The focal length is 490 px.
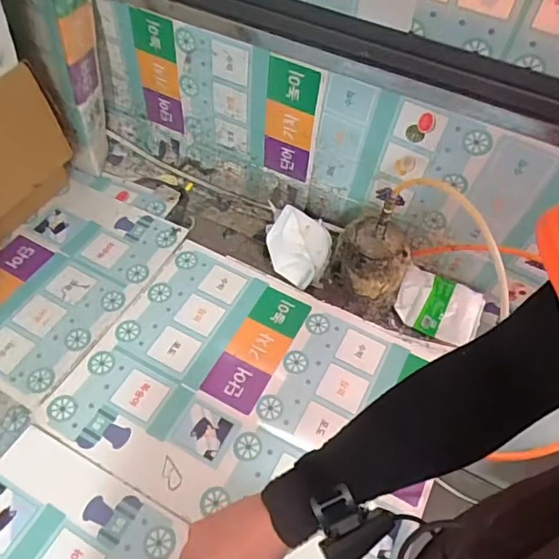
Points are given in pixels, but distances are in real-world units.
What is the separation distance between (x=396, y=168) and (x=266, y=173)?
255 millimetres

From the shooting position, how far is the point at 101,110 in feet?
3.112

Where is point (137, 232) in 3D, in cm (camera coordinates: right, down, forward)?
(-25.9, -8.6, 90.2)

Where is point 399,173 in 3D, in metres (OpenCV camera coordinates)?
(0.191, -0.169, 0.783)

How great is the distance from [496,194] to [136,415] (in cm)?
62.3

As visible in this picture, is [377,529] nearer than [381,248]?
Yes

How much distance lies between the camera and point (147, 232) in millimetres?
899

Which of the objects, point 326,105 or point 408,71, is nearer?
point 408,71

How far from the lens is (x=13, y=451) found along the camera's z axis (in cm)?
67.1

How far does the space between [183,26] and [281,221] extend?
0.348 m

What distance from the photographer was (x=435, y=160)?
0.745 meters

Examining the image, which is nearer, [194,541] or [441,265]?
[194,541]

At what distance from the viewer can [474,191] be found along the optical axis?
29.41 inches

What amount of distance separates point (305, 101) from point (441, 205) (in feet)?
0.891

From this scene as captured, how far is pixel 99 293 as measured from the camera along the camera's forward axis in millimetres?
830

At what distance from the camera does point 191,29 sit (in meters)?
0.768

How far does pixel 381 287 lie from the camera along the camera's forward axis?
0.804 m

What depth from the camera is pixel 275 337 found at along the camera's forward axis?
79.9 centimetres

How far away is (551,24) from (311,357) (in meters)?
0.534

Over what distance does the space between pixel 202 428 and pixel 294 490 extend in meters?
0.290

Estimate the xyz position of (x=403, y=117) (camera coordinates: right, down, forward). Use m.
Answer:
(0.181, -0.236, 0.718)

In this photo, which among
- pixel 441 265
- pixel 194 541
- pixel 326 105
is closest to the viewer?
pixel 194 541

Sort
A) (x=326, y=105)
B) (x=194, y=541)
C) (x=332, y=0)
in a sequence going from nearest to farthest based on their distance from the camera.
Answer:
(x=194, y=541)
(x=332, y=0)
(x=326, y=105)
